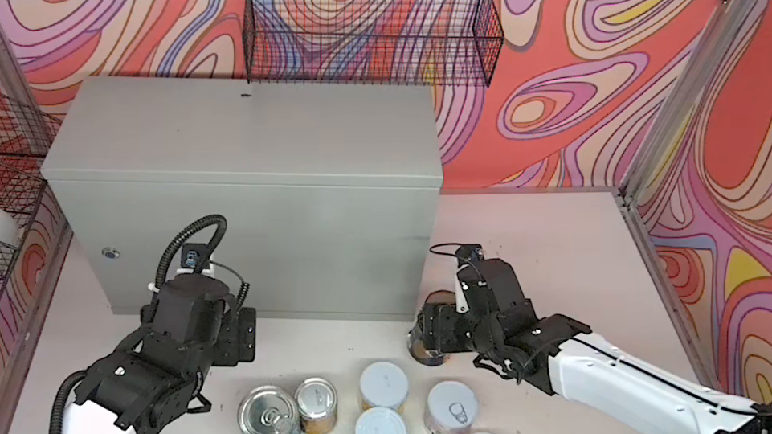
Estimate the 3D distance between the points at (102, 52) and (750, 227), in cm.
111.4
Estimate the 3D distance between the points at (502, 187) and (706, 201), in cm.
37.9
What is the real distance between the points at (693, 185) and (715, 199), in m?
0.071
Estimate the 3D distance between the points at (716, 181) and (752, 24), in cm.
25.5
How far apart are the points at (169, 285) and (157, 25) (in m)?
0.620
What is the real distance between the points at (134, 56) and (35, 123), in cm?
22.3
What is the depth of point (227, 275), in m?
0.661
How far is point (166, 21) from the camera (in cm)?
99.2
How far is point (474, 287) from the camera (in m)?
0.701
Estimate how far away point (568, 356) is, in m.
0.599
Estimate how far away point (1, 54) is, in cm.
98.2
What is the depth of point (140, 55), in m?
1.042
